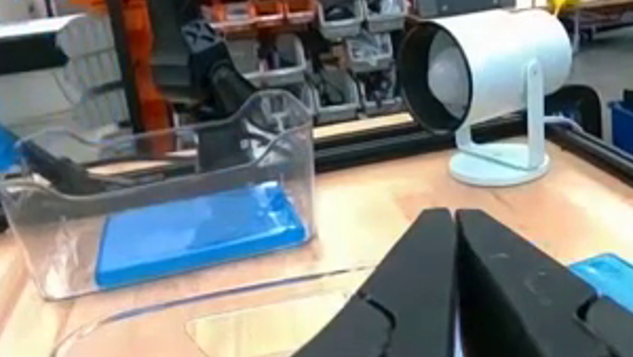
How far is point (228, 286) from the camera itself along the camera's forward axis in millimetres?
534

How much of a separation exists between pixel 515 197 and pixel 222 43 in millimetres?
335

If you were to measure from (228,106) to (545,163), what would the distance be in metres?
0.322

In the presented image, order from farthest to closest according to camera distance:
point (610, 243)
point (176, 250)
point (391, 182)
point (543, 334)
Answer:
point (391, 182) > point (176, 250) > point (610, 243) > point (543, 334)

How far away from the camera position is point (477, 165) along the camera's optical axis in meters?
0.666

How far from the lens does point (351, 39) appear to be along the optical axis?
2.207 m

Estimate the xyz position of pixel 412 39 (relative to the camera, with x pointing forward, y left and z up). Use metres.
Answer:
(0.638, -0.092, 0.133)

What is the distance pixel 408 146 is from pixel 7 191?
15.78 inches

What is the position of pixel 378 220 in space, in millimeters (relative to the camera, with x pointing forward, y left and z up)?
(603, -56, -36)

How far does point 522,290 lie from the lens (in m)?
0.076

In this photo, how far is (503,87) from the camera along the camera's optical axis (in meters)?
0.587

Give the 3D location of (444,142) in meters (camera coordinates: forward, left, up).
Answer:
(0.752, -0.144, 0.040)

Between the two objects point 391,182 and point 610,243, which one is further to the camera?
point 391,182

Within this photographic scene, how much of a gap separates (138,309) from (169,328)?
4.4 centimetres

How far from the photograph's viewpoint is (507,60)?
586mm

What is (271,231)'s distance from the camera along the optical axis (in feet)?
1.846

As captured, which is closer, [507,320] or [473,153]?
[507,320]

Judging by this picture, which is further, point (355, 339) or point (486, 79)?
point (486, 79)

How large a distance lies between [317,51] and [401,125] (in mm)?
1525

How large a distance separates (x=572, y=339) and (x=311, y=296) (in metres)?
0.444

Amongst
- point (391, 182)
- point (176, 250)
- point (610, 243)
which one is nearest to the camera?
point (610, 243)

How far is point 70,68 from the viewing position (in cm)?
263.3

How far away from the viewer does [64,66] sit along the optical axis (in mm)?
2652
